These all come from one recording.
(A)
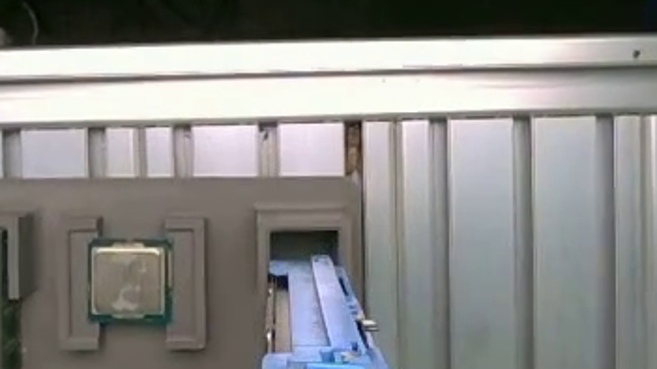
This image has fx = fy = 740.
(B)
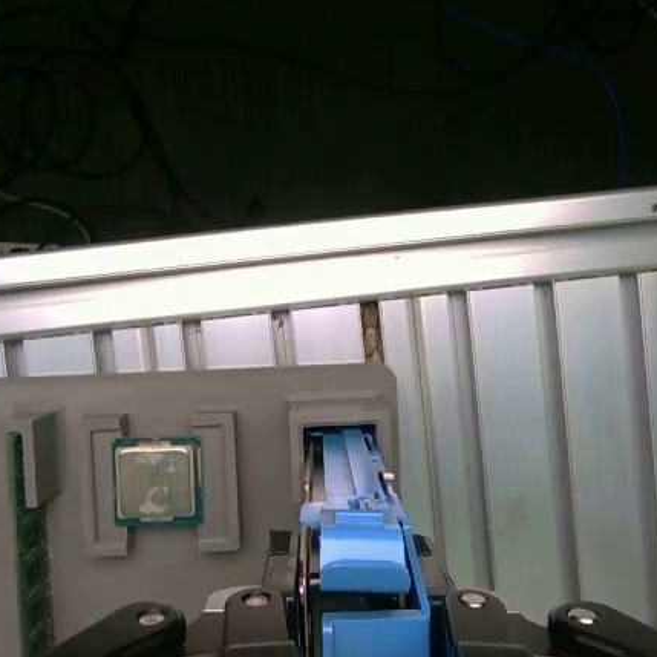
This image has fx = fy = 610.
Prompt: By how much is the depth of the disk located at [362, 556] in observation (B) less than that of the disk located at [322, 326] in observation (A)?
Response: 5.9 centimeters

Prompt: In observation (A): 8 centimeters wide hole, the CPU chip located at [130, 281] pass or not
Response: Yes

